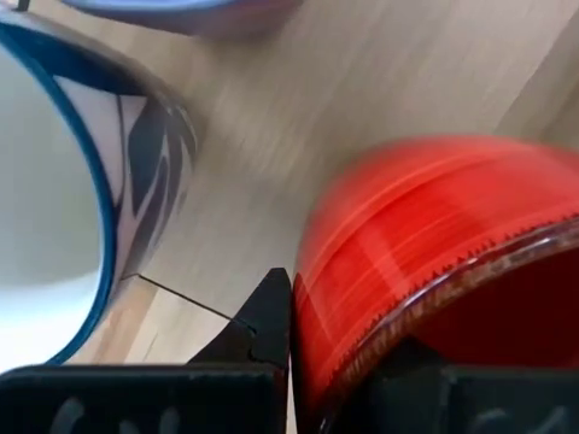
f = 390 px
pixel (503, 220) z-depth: 2.5 inches
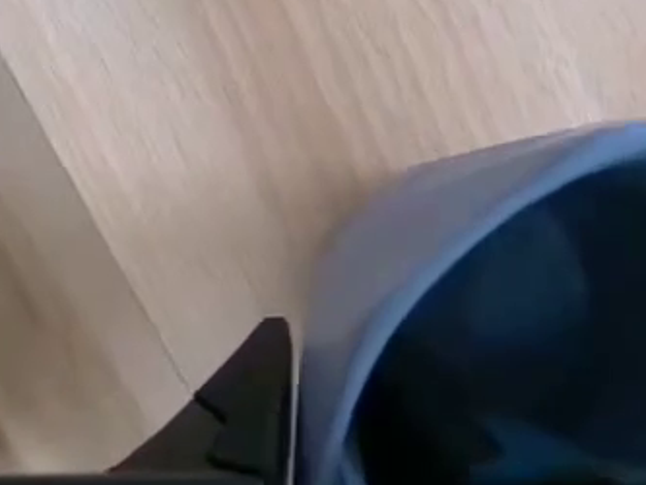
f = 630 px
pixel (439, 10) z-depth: 6.0 inches
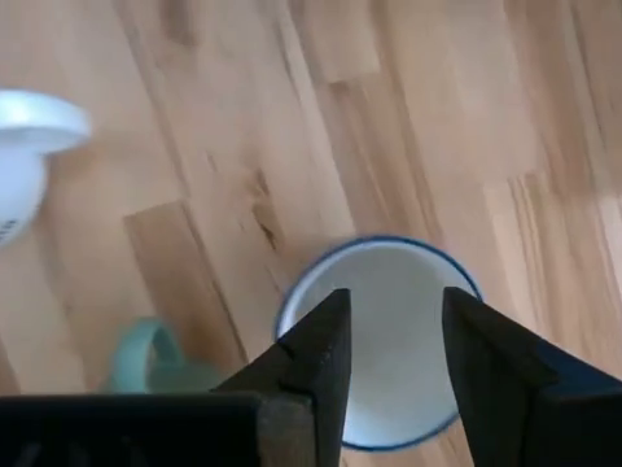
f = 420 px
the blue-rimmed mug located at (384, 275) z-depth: 6.3 inches
